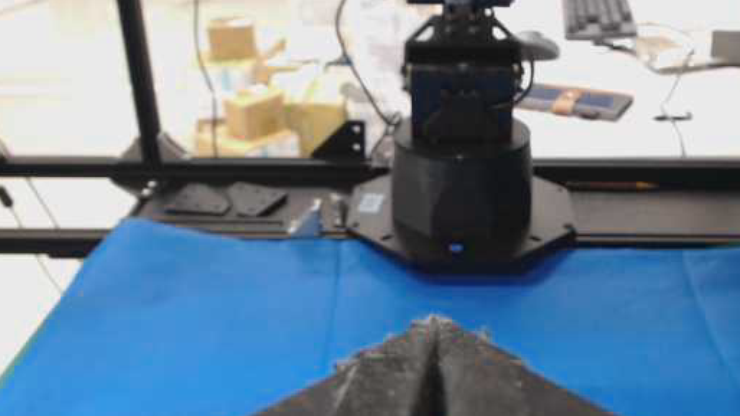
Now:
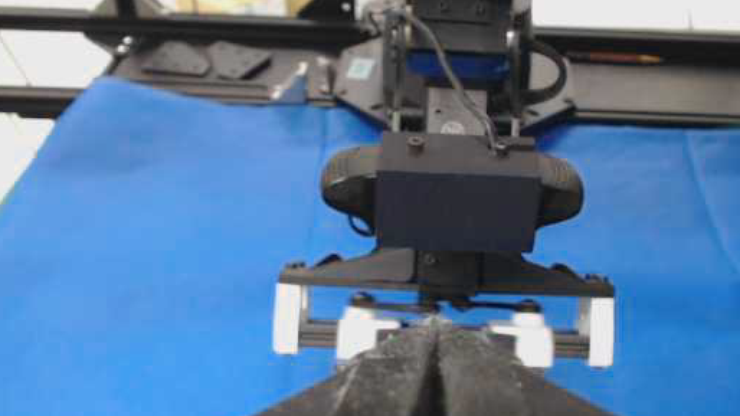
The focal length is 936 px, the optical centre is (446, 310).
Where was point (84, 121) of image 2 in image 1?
[110, 259]
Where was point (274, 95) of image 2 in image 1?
[290, 230]
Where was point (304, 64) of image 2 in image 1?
[318, 200]
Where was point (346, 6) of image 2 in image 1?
[356, 146]
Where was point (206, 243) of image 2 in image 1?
[226, 370]
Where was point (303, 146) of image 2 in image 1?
[317, 276]
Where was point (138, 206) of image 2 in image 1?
[162, 337]
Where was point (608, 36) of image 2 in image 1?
[604, 166]
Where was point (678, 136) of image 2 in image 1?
[676, 255]
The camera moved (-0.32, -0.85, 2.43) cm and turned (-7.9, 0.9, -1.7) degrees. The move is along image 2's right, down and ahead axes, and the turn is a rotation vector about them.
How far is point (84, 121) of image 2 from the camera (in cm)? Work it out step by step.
Match in image 1: (110, 259)
Lens distortion: small
Without the rotation = (110, 259) rotated by (7.9, -0.9, 1.7) degrees = (91, 117)
Shift in x = 91 - 84 = 7 px, too small to triangulate
Depth by eye ≈ 73.6 cm
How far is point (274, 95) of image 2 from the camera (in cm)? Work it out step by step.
Match in image 1: (290, 230)
Lens distortion: small
Without the rotation = (290, 230) rotated by (7.9, -0.9, 1.7) degrees = (276, 92)
Shift in y = 92 - 95 = -3 px, too small to triangulate
Depth by eye ≈ 78.8 cm
